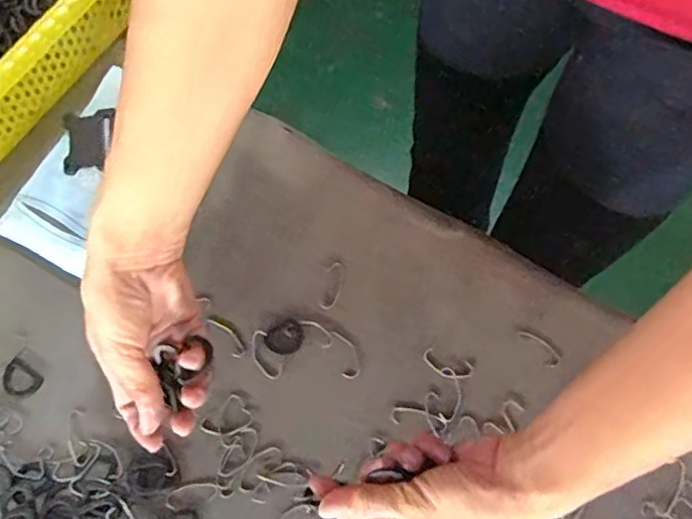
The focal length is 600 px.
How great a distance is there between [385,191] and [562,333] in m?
0.175

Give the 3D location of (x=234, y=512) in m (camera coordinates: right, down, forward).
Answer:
(-0.079, 0.177, 0.408)

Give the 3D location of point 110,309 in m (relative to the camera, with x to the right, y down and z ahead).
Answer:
(-0.135, 0.029, 0.335)

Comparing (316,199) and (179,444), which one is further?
(316,199)

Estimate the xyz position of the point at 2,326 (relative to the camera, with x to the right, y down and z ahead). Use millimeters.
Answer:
(-266, 51, 447)

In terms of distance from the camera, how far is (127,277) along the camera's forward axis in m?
0.339

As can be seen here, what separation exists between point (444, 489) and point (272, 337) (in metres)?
0.179

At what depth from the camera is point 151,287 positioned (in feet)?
1.140

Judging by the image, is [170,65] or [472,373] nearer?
[170,65]

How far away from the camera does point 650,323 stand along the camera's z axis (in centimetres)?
29.5

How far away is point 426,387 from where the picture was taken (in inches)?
17.25

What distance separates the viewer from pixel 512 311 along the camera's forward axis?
45.9 cm

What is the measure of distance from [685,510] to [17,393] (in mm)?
482

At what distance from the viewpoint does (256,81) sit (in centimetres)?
32.2

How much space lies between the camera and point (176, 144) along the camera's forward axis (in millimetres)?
319

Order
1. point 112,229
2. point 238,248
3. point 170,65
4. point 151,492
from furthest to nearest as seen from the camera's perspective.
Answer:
point 238,248 → point 151,492 → point 112,229 → point 170,65

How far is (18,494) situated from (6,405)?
6.4 cm

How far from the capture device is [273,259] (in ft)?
1.528

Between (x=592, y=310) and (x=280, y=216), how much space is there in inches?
9.74

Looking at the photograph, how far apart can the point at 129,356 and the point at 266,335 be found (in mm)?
124

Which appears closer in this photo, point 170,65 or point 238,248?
point 170,65

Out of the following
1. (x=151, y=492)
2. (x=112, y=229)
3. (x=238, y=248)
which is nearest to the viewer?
(x=112, y=229)

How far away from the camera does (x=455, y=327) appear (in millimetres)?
460
